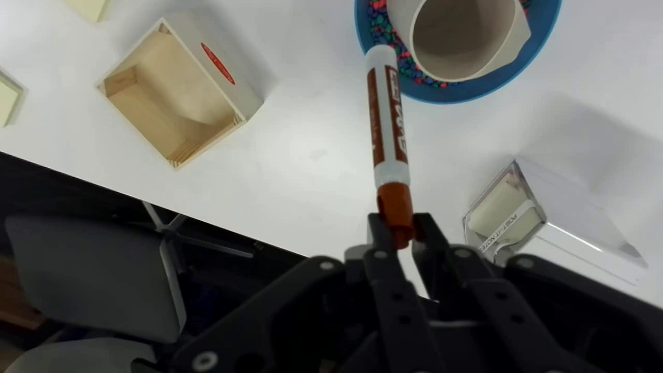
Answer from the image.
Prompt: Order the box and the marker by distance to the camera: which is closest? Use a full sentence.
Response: From the camera's viewpoint, the closer of the box and the marker is the marker.

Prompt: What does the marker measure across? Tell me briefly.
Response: The estimated width of the marker is 16 mm.

